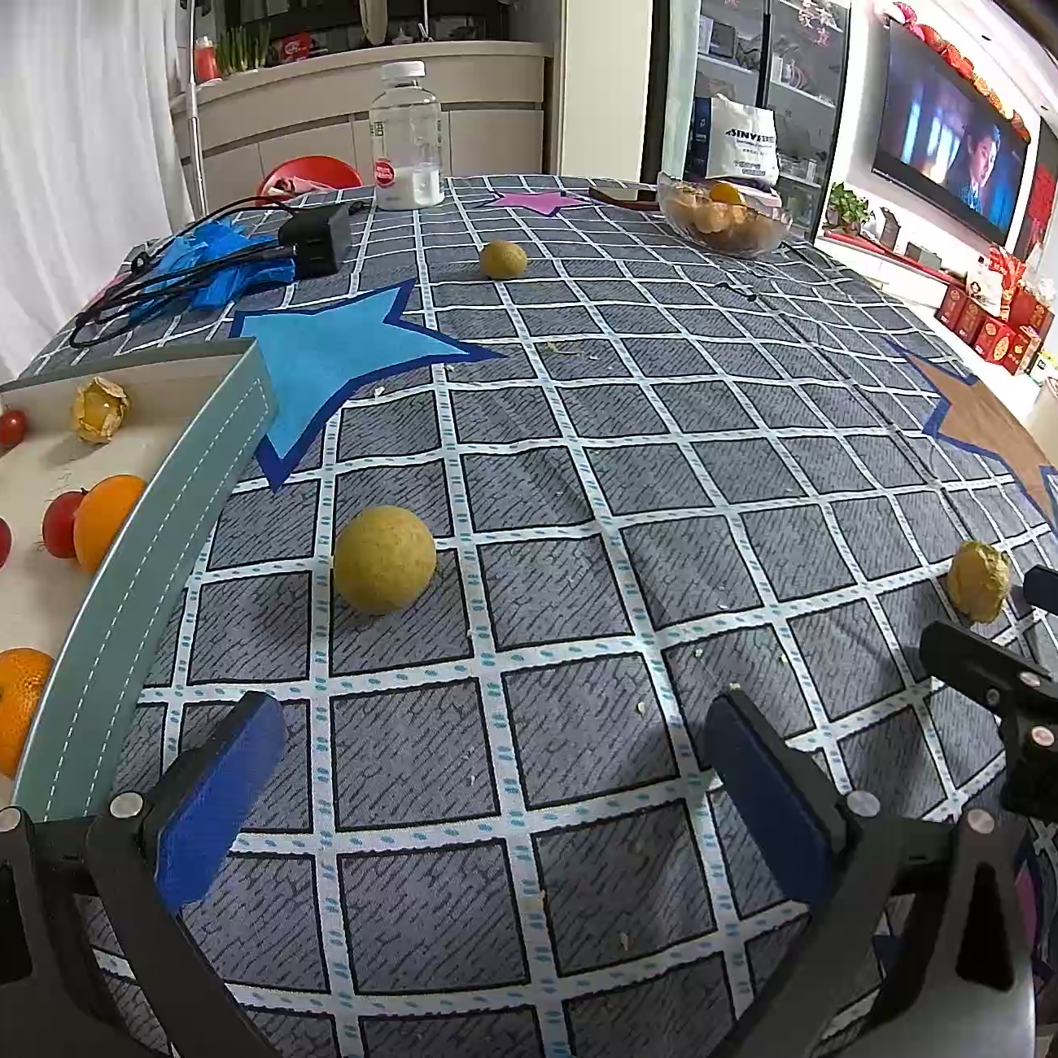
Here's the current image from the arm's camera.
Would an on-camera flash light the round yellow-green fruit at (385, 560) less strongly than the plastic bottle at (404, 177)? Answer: no
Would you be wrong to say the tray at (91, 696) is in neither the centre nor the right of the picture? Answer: no
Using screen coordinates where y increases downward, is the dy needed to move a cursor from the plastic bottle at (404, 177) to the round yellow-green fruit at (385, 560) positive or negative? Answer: positive
